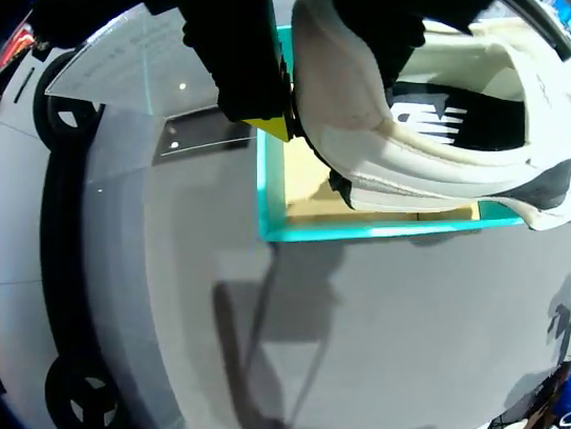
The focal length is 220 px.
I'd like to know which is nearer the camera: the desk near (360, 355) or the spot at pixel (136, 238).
The desk near (360, 355).
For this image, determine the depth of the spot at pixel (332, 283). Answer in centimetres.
Roughly 32.5 cm.
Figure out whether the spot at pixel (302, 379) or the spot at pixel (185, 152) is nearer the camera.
The spot at pixel (302, 379), by the look of it.
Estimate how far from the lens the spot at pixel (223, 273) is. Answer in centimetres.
About 34.9 cm.
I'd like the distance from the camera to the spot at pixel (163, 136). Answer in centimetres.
Approximately 40.1 cm.
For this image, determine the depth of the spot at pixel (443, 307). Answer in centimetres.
Its depth is about 29.2 cm.
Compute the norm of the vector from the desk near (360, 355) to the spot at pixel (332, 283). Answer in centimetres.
The distance is about 14.3 cm.
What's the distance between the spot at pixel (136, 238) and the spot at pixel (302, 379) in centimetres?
Straight line: 41.8 cm.
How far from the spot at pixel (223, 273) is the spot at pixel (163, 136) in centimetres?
I'd say 31.2 cm.
